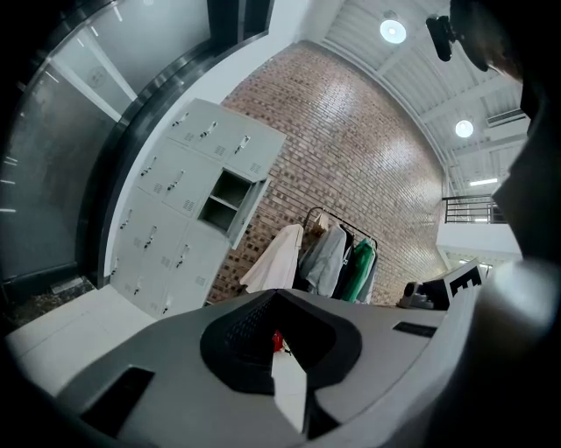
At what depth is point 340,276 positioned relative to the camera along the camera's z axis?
1011 millimetres

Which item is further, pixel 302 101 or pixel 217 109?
pixel 302 101

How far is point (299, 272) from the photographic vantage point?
1.251m

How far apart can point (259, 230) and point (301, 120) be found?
4.912 ft

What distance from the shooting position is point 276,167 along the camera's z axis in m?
1.368

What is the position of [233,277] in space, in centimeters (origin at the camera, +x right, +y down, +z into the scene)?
(-48.3, 57.5, 128.0)

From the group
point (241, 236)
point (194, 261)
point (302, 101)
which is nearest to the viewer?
point (241, 236)

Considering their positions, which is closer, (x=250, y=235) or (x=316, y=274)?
(x=316, y=274)

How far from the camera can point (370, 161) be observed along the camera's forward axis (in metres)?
1.699

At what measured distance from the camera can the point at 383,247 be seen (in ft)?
5.788

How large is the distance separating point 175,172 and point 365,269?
1.808m

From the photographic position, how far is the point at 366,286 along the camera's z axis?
1.129 metres

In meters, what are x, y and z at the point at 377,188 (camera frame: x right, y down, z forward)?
(1.487, -0.528, 1.722)

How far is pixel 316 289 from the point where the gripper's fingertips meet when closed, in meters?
1.039

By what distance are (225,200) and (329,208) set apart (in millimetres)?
1138

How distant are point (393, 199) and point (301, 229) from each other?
1901 millimetres

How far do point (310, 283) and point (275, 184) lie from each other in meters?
1.031

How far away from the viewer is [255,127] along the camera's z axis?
2.924 ft

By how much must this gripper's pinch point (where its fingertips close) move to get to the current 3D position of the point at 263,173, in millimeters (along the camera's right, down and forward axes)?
(-127, -408, 800)

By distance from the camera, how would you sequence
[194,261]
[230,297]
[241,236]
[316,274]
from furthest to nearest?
[230,297] > [316,274] > [194,261] > [241,236]

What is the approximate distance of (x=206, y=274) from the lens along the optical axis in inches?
32.59

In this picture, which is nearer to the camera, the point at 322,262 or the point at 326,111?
the point at 322,262

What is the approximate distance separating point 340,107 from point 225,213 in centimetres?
234.2

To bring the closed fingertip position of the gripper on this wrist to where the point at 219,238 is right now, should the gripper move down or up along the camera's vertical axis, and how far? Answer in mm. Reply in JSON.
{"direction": "down", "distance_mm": 52}

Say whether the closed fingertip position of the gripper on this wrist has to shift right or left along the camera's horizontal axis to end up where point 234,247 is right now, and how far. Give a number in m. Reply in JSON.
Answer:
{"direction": "left", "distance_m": 0.239}

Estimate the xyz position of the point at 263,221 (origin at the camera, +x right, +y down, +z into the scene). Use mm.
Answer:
(-169, -12, 1341)

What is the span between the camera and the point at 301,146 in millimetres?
1434
